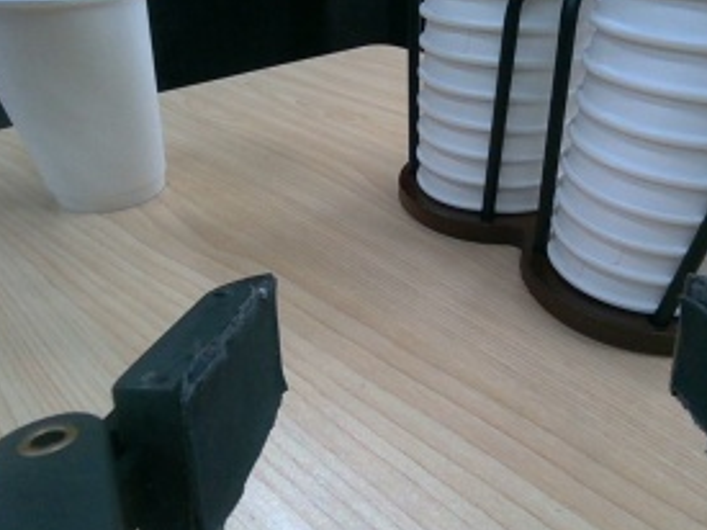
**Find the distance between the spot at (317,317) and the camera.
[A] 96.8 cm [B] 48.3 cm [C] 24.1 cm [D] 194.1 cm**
C

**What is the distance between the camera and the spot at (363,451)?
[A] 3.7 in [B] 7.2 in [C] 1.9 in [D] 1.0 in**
B

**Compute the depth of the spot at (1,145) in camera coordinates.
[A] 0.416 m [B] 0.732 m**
A

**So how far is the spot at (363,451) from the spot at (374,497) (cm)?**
1.7 cm

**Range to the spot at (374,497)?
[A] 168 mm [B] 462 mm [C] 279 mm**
A

